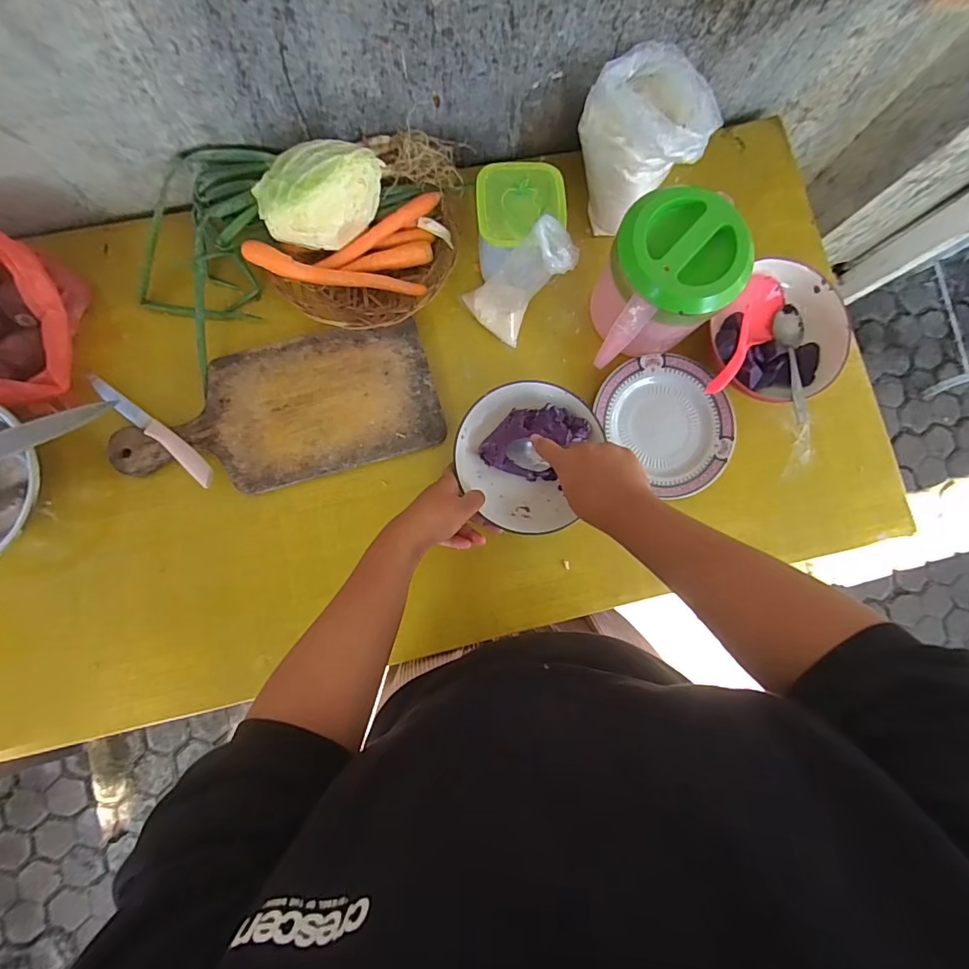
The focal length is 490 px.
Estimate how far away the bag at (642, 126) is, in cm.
58.8
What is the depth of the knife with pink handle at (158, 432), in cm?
54.8
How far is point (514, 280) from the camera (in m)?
0.53
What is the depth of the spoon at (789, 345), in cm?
60.3
